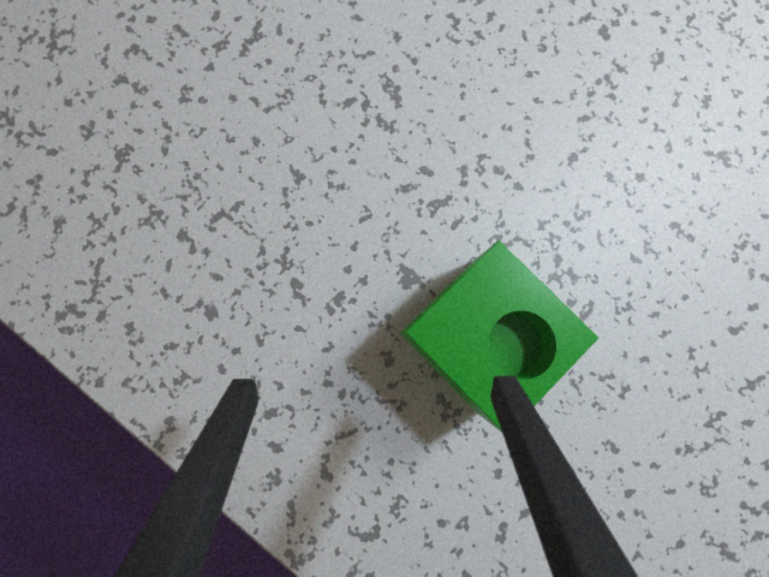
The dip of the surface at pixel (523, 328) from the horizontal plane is 0°.
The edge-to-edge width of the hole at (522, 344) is 3 cm.
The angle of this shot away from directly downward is 7°.
